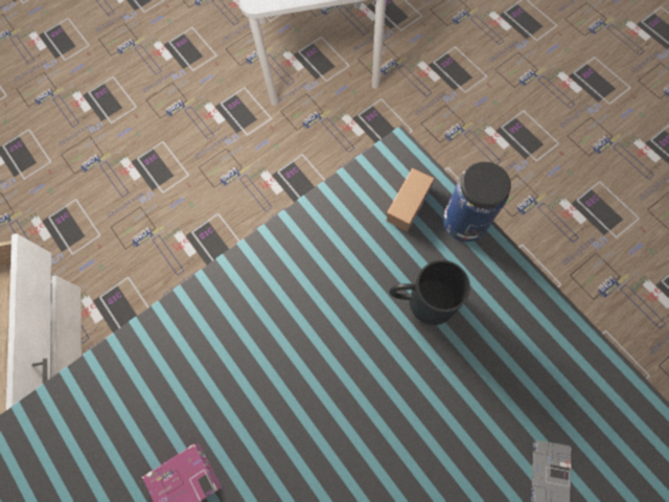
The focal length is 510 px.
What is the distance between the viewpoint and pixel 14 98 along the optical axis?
6.404ft

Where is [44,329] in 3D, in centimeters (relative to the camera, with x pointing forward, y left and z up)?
(129.7, 73.1, -19.9)

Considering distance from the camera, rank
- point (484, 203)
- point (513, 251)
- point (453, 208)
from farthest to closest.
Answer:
point (513, 251) → point (453, 208) → point (484, 203)

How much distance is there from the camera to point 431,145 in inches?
71.70

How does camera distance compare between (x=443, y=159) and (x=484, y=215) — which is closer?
(x=484, y=215)

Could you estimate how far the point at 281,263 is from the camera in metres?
0.88

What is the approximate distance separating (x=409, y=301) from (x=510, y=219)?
1011 millimetres

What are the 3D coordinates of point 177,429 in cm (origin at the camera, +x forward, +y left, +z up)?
(79.7, 24.4, -27.6)

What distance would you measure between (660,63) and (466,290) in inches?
66.76

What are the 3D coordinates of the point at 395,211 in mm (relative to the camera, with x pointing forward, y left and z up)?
(856, -102, 65)

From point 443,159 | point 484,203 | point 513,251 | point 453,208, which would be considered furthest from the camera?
point 443,159

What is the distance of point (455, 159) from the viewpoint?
1.80m

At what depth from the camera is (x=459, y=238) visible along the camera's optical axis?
34.04 inches

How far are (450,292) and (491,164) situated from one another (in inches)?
8.62

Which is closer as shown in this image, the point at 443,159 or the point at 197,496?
the point at 197,496

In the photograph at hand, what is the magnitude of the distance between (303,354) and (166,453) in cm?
25.5

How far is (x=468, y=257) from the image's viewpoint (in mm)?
867

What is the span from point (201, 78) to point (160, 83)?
155 millimetres

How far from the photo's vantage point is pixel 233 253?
2.904 feet

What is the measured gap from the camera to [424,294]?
2.774 feet

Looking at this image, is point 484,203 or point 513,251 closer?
point 484,203

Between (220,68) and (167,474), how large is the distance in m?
1.59

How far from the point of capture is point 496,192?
0.74 meters
